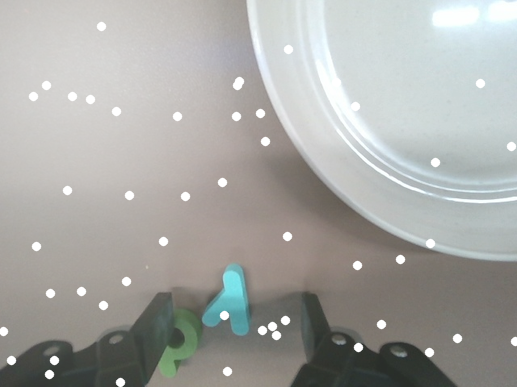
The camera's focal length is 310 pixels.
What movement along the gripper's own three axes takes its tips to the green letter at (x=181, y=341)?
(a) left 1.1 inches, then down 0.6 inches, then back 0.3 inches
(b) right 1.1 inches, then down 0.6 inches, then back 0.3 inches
(a) left 1.1 inches, then down 0.6 inches, then back 0.3 inches
